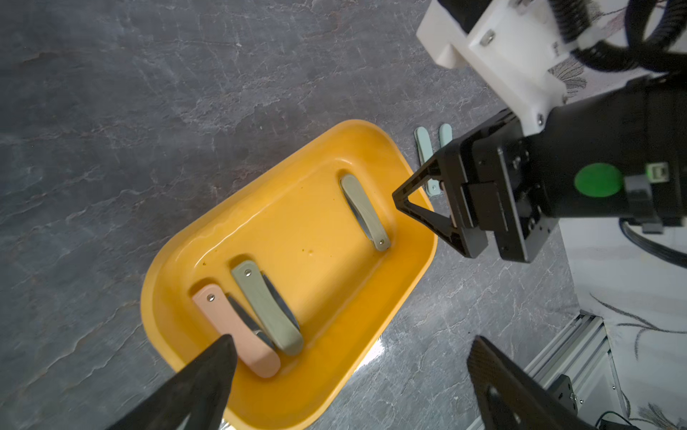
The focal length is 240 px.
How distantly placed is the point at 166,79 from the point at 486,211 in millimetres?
283

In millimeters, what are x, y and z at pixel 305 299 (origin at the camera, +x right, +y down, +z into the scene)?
(-44, 86, 253)

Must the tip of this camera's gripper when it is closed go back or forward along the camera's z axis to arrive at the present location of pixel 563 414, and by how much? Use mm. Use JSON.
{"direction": "back", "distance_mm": 38}

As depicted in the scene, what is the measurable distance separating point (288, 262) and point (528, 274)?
1.492ft

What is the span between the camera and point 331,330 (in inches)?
9.82

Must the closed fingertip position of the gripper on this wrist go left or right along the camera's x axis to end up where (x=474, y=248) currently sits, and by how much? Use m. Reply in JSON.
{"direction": "right", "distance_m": 0.079}

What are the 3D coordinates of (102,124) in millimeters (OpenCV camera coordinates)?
(-201, -67, 196)

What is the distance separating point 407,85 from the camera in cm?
36.3

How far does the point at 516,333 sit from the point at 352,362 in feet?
1.199

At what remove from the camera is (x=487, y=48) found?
0.409 feet

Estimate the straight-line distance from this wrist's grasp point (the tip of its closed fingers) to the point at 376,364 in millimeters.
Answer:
228

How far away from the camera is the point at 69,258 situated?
17.9 centimetres

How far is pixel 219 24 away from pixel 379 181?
0.230 metres

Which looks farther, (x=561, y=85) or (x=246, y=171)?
(x=246, y=171)

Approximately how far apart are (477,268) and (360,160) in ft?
0.851

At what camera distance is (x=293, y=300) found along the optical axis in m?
0.247

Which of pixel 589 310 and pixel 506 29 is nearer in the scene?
pixel 506 29

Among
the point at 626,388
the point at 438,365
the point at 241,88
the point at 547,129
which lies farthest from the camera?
the point at 626,388

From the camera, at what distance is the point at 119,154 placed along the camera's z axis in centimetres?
19.9

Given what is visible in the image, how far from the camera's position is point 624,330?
0.531 meters

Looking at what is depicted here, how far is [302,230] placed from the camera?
26.0 centimetres

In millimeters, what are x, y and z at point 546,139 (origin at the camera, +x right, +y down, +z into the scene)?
(97, -34, 118)

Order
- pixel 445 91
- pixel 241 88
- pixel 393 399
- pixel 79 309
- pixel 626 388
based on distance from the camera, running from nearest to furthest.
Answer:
pixel 79 309 → pixel 241 88 → pixel 393 399 → pixel 445 91 → pixel 626 388

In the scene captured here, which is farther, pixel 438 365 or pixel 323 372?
pixel 438 365

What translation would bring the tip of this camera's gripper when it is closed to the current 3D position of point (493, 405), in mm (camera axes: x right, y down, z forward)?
(48, 9, -16)

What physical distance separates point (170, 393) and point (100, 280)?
18.5 centimetres

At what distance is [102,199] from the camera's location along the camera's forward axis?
0.191 m
